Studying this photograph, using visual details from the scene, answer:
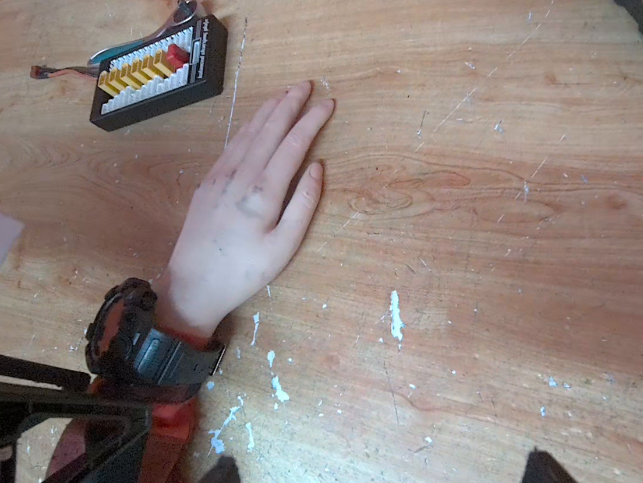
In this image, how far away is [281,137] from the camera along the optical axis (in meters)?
0.29

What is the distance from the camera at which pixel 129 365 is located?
244 millimetres

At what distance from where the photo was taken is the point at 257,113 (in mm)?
311

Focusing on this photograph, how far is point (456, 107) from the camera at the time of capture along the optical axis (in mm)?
252

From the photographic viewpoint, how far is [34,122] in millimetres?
509

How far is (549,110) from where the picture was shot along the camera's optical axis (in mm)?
221

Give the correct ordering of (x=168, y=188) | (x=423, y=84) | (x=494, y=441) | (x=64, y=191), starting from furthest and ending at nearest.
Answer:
1. (x=64, y=191)
2. (x=168, y=188)
3. (x=423, y=84)
4. (x=494, y=441)

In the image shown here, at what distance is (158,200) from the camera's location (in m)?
0.37

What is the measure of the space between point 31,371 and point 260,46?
27.9cm

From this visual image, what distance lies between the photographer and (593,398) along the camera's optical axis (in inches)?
6.77

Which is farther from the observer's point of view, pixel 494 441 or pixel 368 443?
pixel 368 443

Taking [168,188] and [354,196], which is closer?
[354,196]

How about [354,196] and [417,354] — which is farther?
[354,196]

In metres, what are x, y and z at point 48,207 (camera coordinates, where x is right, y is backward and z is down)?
(-0.270, -0.447, -0.031)

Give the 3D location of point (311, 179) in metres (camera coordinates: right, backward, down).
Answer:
(-0.005, -0.281, -0.041)

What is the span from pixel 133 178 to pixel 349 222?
231 mm

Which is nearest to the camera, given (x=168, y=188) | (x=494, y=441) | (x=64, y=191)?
(x=494, y=441)

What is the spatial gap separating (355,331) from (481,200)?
10.9 cm

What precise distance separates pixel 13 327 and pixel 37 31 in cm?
36.6

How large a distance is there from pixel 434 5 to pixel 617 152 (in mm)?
165

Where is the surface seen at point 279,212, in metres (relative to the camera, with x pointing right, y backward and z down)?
(-0.026, -0.278, -0.018)

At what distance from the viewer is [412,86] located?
273 millimetres

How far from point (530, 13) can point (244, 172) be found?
21.6 cm
